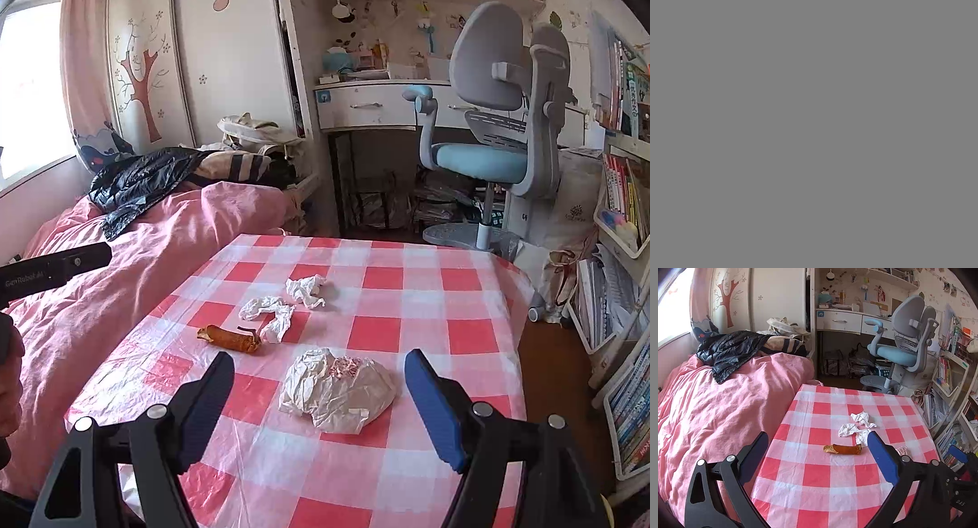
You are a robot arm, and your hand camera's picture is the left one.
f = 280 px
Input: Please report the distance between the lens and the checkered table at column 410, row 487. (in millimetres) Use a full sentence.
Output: The estimated depth of the checkered table at column 410, row 487 from the camera is 150 millimetres.
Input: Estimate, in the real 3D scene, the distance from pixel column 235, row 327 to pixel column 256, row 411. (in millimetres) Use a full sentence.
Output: The distance separating pixel column 235, row 327 and pixel column 256, row 411 is roughly 134 millimetres.
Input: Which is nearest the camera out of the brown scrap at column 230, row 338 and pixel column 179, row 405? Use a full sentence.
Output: Of the brown scrap at column 230, row 338 and pixel column 179, row 405, the one in front from the camera's view is pixel column 179, row 405.
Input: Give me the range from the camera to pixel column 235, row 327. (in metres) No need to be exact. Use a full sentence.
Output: The camera sees pixel column 235, row 327 at a depth of 0.34 metres.
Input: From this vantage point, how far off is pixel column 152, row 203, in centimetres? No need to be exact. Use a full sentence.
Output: In this image, the depth of pixel column 152, row 203 is roughly 65 centimetres.
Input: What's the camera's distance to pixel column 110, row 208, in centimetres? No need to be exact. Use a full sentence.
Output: Pixel column 110, row 208 lies at roughly 87 centimetres from the camera.
